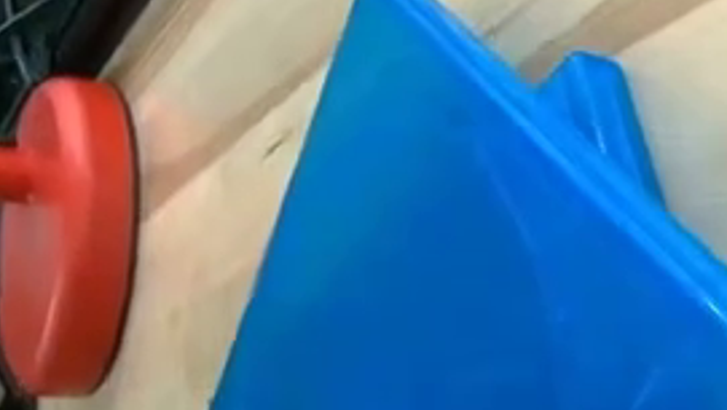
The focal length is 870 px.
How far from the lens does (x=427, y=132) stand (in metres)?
0.15

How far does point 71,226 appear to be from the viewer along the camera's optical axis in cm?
37.6

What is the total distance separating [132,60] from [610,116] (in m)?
0.31

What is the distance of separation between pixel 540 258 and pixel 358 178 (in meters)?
0.06

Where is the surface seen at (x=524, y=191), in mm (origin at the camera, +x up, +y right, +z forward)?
(2, 23, 124)

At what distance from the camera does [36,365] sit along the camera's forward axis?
0.39 m

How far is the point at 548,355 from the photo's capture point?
4.48 inches

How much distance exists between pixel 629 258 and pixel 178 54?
0.28 m

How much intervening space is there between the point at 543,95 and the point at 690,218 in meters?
0.04

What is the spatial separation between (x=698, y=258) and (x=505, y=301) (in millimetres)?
33

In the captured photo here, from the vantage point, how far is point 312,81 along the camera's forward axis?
256 millimetres

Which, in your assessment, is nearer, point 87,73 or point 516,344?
point 516,344

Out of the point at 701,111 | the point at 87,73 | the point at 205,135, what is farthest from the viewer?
the point at 87,73

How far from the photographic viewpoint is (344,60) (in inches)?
7.02

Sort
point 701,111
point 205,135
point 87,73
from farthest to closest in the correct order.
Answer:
point 87,73
point 205,135
point 701,111

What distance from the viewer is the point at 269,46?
28.6 cm

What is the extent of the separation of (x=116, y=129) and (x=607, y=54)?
0.28 meters

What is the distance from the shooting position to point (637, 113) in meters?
0.14

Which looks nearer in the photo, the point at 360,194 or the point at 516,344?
the point at 516,344

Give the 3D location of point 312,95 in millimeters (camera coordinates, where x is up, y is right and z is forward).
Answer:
(30, -12, 255)

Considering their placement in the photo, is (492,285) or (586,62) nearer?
(492,285)

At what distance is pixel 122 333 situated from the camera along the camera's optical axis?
1.224ft

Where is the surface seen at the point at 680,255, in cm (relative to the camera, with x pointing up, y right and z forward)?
(-0.6, 3.8, 10.0)
